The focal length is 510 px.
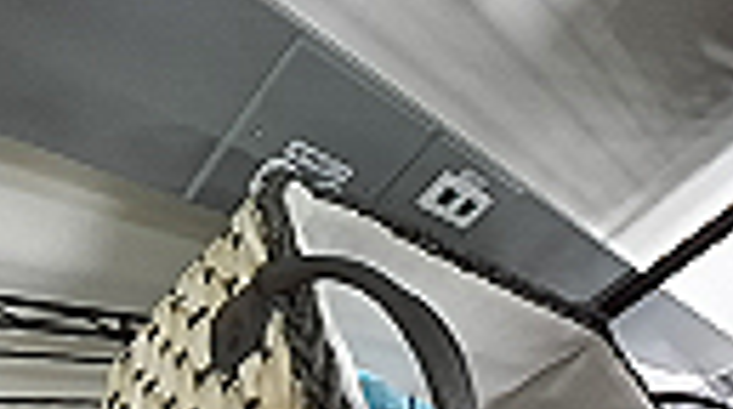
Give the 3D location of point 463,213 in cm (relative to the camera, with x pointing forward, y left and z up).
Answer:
(42.9, -7.8, -0.8)

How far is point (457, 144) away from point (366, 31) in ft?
0.334

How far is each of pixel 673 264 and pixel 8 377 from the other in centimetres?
70.7

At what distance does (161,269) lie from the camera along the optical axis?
39.3 centimetres

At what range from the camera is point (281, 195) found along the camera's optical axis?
25.0cm

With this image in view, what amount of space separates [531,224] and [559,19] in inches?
6.94

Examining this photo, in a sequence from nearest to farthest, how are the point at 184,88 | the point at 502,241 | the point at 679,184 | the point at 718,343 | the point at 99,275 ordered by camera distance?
the point at 184,88 < the point at 99,275 < the point at 502,241 < the point at 679,184 < the point at 718,343

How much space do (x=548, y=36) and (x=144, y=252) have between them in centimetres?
35.0

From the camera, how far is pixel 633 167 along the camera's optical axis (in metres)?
0.581

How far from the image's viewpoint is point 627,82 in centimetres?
48.3

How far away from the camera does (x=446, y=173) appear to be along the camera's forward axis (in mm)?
389

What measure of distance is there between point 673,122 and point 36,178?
575mm

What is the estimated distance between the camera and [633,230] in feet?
2.219

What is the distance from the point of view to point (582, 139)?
20.11 inches

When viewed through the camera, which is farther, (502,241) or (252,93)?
(502,241)

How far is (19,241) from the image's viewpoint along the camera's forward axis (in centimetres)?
32.3

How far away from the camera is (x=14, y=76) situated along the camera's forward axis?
0.760 ft

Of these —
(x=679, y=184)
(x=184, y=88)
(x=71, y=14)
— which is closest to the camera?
(x=71, y=14)

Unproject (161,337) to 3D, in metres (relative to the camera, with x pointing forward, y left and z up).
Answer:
(0.252, 0.106, -0.069)

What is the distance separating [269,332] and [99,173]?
0.662 ft

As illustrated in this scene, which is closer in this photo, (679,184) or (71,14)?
(71,14)

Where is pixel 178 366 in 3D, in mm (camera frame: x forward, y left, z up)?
(233, 90, -78)

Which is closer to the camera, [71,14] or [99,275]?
[71,14]
